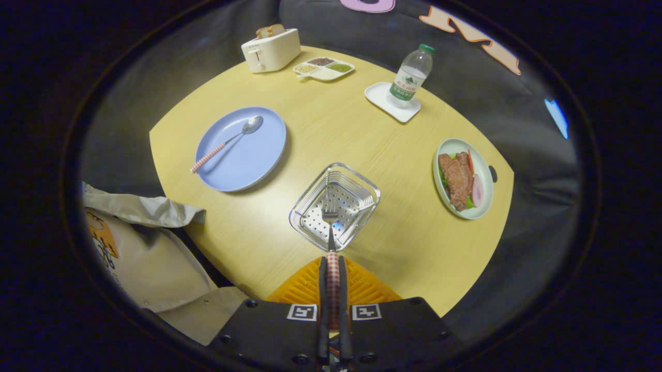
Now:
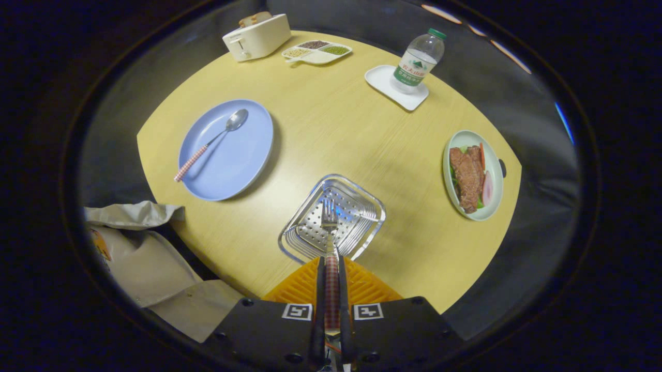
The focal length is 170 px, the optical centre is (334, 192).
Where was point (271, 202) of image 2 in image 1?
[278, 196]
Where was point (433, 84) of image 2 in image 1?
[424, 99]
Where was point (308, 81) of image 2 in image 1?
[316, 96]
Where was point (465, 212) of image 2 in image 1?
[456, 209]
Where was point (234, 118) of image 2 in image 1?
[251, 122]
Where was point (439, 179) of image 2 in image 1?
[430, 181]
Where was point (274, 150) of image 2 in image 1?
[286, 151]
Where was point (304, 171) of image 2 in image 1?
[310, 171]
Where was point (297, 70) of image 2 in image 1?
[306, 84]
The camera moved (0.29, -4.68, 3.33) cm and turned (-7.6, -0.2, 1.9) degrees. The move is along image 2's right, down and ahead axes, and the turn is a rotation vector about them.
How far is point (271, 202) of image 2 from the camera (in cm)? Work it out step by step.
In image 1: (278, 196)
Lens distortion: small
With the camera's turn undone = (278, 196) rotated by (7.6, 0.2, -1.9) degrees = (278, 175)
Shift in y = 175 − 202 = -27 px
Pixels from centre = 175 − 192 = -17 px
Depth = (focal length × move down − pixels from centre × move ahead) ÷ shift = (170 × (-4.68) − (-17) × 3.33) ÷ (-27) = (-795.6 − (-56.61)) ÷ (-27) = -738.99 ÷ (-27) = 27.4 cm
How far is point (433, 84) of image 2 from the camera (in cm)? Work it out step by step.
In image 1: (424, 99)
Lens distortion: too large to triangulate
Depth ≈ 29.3 cm
